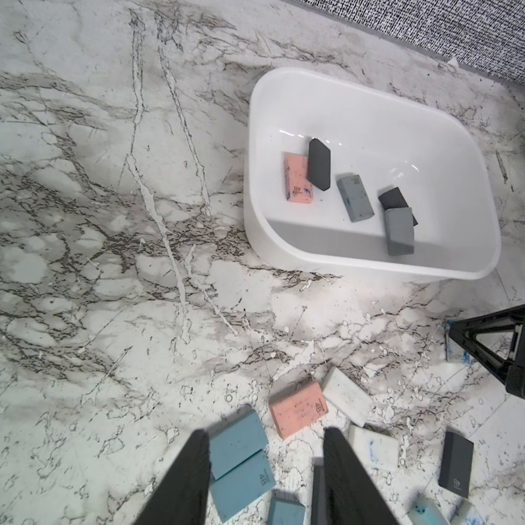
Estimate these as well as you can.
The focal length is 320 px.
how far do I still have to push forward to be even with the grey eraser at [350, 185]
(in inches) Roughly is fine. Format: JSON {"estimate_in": 10}
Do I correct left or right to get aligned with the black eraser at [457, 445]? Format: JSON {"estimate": "right"}
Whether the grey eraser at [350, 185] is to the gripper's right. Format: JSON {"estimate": true}
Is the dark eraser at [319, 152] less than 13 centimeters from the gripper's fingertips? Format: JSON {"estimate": false}
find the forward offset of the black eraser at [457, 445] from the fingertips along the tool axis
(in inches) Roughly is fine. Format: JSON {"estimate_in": 5}
